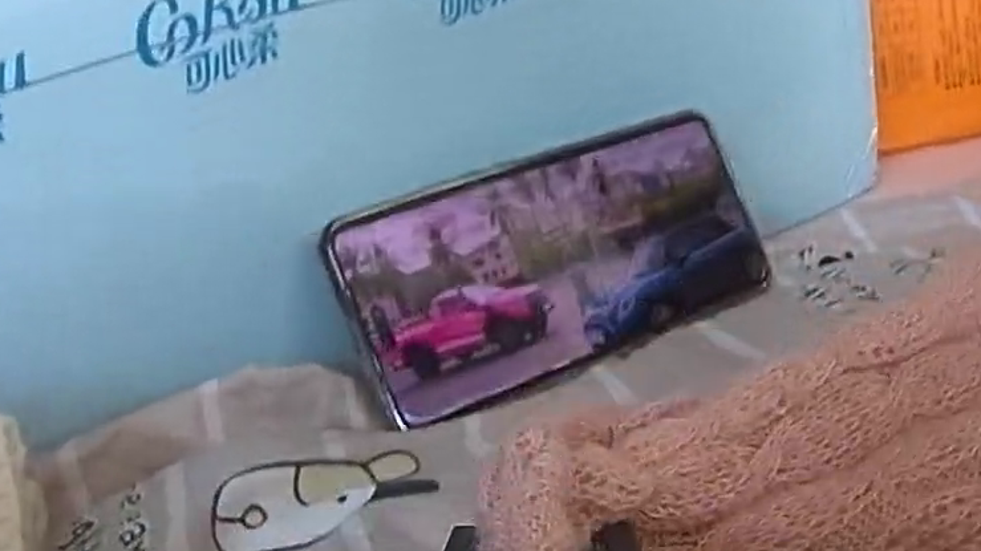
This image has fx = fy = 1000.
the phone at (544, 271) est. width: 7.5 cm
